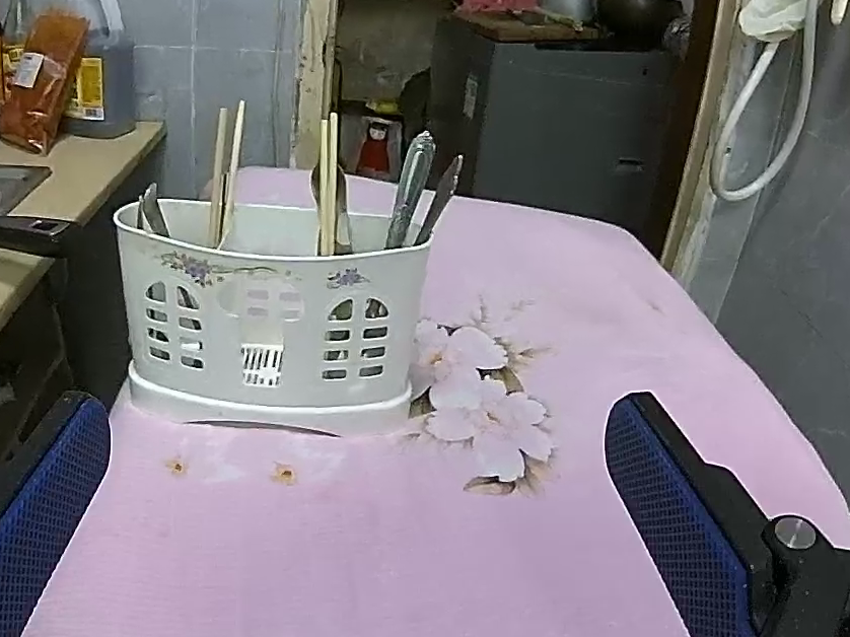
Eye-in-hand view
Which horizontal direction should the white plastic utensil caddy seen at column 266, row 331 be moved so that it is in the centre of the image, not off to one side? Right
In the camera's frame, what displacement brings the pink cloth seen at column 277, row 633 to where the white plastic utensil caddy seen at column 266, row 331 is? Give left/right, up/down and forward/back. Left: 1.4cm / up: 13.0cm / forward: 10.2cm
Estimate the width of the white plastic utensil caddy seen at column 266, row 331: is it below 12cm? No
